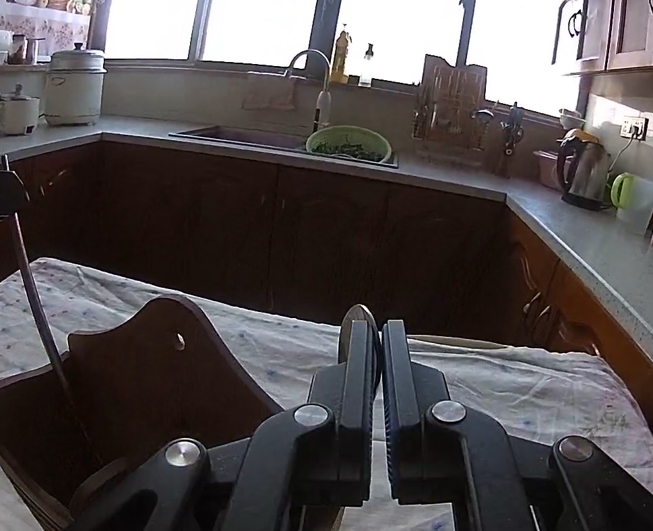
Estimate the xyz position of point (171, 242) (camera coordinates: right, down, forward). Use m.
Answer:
(-0.559, -0.072, 1.422)

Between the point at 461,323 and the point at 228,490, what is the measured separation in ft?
4.44

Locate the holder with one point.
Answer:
[127, 410]

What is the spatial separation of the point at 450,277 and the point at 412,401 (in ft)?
4.11

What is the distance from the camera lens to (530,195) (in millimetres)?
1212

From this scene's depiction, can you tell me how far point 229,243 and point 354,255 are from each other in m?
0.42

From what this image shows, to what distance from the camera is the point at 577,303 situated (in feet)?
2.18

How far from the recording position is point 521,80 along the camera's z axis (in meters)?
1.66

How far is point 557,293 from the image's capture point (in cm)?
74.8

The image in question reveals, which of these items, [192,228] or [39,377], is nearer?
[39,377]

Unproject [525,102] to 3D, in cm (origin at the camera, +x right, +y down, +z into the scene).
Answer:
(93.3, -76.0, 168.7)

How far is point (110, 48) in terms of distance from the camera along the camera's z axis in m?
1.92

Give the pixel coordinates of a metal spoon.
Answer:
[356, 314]

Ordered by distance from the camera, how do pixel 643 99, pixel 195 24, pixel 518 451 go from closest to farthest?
pixel 518 451
pixel 643 99
pixel 195 24

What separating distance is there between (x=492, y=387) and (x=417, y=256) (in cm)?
91.1

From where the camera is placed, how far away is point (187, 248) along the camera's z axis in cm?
141.9

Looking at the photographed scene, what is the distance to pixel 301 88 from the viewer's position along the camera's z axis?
1.67 metres

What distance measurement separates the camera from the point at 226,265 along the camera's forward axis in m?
1.42

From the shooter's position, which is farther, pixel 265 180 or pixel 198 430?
pixel 265 180
